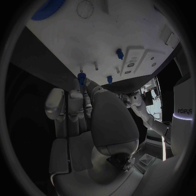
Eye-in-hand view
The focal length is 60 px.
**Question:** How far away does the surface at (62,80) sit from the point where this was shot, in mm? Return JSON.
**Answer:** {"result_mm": 177}

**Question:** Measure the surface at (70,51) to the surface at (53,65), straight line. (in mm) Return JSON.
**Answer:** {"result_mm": 65}

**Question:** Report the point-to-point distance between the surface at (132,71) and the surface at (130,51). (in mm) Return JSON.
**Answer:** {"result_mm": 101}

